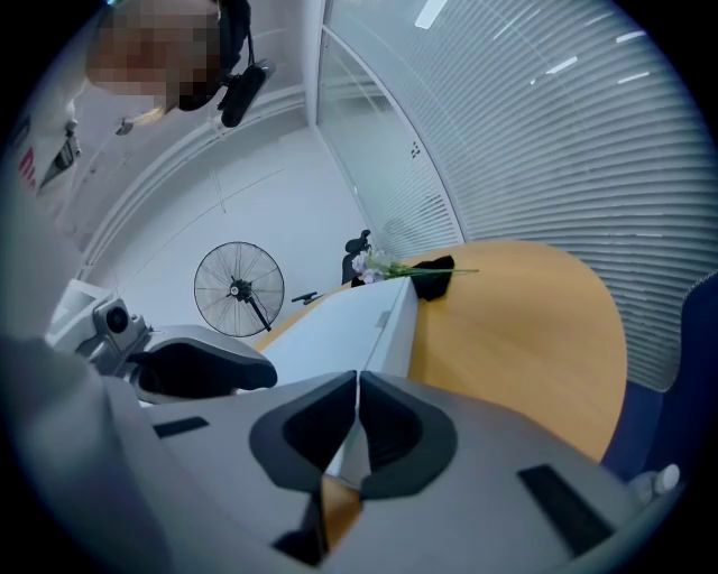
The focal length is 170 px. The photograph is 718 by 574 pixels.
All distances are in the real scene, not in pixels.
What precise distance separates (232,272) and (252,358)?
1.48m

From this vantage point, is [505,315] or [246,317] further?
[246,317]

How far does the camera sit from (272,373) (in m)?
0.10

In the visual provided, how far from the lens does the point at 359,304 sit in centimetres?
26.3

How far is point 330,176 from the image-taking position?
5.494 feet

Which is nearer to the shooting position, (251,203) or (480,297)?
(480,297)

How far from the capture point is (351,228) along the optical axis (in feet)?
5.82

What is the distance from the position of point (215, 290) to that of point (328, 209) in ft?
4.41

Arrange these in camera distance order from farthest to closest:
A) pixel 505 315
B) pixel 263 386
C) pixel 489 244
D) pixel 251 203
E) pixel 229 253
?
1. pixel 251 203
2. pixel 229 253
3. pixel 489 244
4. pixel 505 315
5. pixel 263 386

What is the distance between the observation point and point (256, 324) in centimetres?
128.7

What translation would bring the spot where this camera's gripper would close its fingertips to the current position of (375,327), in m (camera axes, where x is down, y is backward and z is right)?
(-0.010, -0.070, 0.019)

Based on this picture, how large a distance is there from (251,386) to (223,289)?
1504mm

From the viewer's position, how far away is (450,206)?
62.5 centimetres

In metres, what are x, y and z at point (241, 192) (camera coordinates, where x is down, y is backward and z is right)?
(-1.092, -1.530, -1.392)

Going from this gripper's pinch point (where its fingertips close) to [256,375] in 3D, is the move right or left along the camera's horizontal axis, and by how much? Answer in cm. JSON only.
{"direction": "left", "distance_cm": 6.5}

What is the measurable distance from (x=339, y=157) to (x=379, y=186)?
2.561ft

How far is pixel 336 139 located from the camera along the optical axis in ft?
4.23

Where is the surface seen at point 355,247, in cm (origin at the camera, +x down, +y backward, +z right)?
(-36.8, -150.5, -7.8)

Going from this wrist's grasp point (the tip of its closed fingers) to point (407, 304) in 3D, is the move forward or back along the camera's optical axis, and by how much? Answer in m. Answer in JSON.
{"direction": "forward", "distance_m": 0.149}

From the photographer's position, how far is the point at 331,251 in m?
1.78

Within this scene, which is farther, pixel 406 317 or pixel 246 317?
pixel 246 317

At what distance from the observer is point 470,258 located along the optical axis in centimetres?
44.5

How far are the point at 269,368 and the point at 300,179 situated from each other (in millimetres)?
2091

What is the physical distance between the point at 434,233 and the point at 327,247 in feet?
4.00

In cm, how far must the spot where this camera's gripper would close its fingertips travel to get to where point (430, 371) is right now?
10.8

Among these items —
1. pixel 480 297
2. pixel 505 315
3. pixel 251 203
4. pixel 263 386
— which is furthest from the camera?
pixel 251 203

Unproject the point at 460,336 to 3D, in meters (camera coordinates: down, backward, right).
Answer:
(0.063, -0.194, 0.124)
